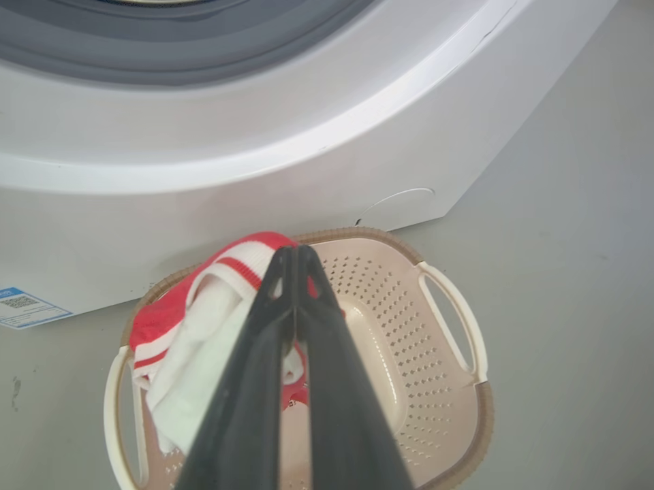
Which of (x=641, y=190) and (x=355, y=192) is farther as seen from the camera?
(x=641, y=190)

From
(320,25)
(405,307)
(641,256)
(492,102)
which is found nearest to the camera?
(320,25)

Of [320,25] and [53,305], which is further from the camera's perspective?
[53,305]

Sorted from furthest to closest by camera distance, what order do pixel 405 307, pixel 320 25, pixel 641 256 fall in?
pixel 641 256 > pixel 405 307 > pixel 320 25

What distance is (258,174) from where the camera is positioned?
27.5 cm

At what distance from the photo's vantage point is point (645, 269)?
0.54 meters

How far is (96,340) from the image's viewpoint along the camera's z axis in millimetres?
417

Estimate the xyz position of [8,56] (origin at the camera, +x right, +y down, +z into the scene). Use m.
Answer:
(-0.164, -0.097, 0.153)

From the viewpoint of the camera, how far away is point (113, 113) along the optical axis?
20.3cm

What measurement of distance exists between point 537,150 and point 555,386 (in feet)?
1.36

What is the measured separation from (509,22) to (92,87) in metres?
0.27

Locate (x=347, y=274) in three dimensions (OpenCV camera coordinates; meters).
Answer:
(0.023, 0.035, 0.399)

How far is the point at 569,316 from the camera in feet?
1.63

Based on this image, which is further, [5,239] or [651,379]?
[651,379]

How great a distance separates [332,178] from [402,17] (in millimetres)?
138

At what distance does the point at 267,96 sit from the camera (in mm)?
232

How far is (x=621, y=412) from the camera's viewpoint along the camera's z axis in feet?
1.46

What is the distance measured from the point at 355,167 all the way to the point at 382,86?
74mm

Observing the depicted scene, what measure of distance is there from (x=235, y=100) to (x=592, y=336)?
0.56m

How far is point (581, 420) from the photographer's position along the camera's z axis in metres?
0.44

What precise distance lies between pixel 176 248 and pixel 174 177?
10.2 cm

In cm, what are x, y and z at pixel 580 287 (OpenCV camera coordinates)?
(37.7, 6.3, 52.0)

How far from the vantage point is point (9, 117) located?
0.18 meters
